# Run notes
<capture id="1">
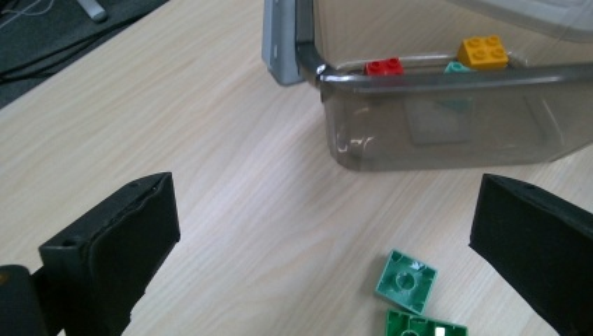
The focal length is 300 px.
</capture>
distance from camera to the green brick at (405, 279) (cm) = 20.7
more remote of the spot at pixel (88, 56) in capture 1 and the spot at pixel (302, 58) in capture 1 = spot at pixel (88, 56) in capture 1
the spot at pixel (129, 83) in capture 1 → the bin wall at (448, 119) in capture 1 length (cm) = 32.4
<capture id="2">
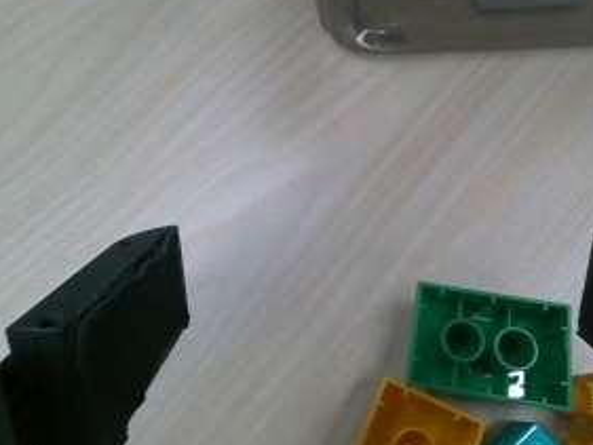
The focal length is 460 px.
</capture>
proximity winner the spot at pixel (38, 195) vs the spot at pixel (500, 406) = spot at pixel (500, 406)
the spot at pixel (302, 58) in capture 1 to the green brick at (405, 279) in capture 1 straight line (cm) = 15.9
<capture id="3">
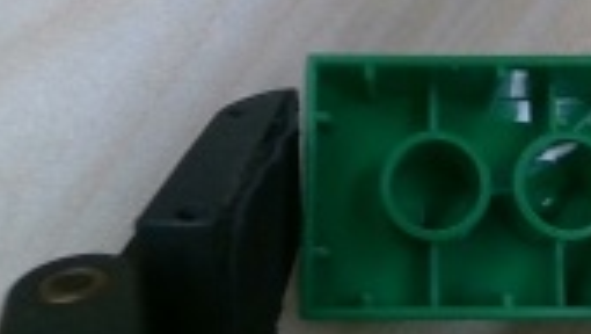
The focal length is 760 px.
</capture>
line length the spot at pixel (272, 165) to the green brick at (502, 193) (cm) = 2.7
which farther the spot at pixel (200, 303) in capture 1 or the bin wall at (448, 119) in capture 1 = spot at pixel (200, 303) in capture 1
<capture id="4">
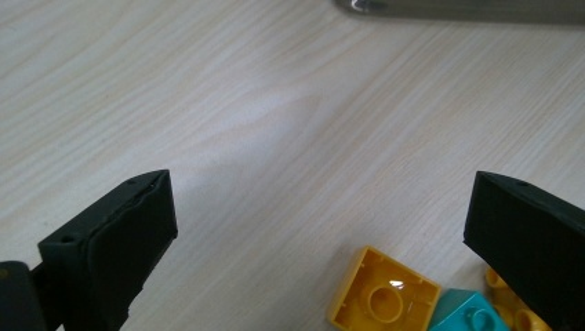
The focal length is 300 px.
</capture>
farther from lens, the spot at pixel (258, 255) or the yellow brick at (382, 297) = spot at pixel (258, 255)
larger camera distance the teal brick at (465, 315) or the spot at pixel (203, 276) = spot at pixel (203, 276)
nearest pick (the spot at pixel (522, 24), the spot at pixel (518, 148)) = spot at pixel (518, 148)
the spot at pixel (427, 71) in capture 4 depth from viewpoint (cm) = 17.2
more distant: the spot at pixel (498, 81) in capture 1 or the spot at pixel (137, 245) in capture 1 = spot at pixel (498, 81) in capture 1
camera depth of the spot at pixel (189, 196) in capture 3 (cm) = 7.7
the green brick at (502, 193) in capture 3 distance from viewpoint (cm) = 8.6
